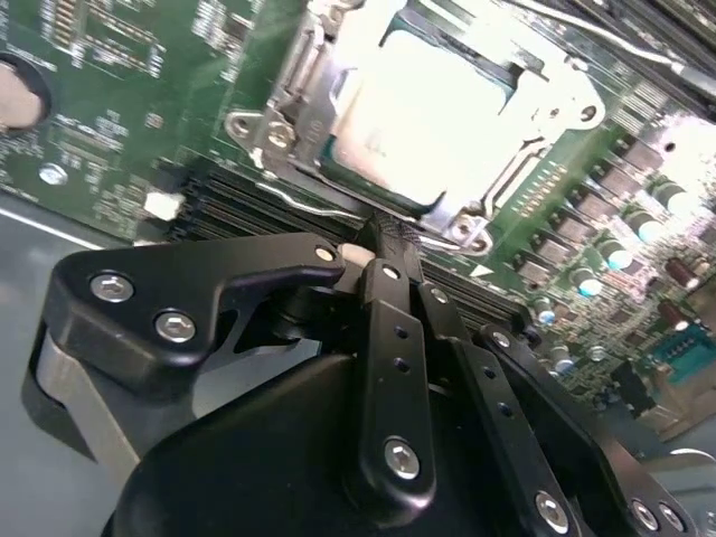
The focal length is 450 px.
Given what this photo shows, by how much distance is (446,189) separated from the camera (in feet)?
0.48

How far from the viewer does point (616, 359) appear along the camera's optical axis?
0.20 metres

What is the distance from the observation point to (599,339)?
195 millimetres

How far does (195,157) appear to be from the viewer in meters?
0.15

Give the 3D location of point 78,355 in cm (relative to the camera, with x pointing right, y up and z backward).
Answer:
(-4.2, -1.3, -6.7)

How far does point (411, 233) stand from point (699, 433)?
0.483 feet

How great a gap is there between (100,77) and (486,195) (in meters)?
0.13

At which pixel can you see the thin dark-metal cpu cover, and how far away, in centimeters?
(323, 84), 12.7 centimeters

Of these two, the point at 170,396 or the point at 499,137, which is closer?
the point at 170,396

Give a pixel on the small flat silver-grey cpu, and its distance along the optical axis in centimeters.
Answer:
(420, 112), 13.1 centimeters

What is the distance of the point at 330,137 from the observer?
13.7 cm

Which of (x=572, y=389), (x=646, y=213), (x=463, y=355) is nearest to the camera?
(x=463, y=355)

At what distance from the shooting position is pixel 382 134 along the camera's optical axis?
0.14 metres

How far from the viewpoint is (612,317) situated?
7.34 inches

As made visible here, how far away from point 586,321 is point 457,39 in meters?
0.13

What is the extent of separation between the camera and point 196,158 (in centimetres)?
14.7

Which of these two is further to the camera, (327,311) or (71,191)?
(71,191)

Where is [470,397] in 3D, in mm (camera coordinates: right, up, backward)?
(22, -25, -85)

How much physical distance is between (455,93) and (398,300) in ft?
0.21
